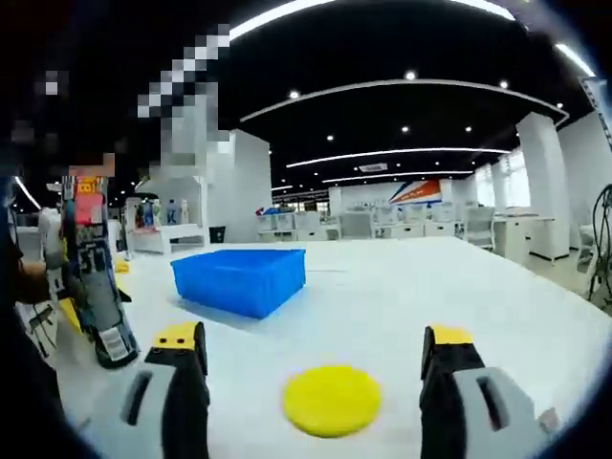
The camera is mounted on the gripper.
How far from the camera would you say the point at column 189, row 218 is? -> The point at column 189, row 218 sits about 1.24m away.
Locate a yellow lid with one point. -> column 333, row 402
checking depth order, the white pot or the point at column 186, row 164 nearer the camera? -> I don't see a white pot.
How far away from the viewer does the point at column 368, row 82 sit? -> Looks like 2.20m.
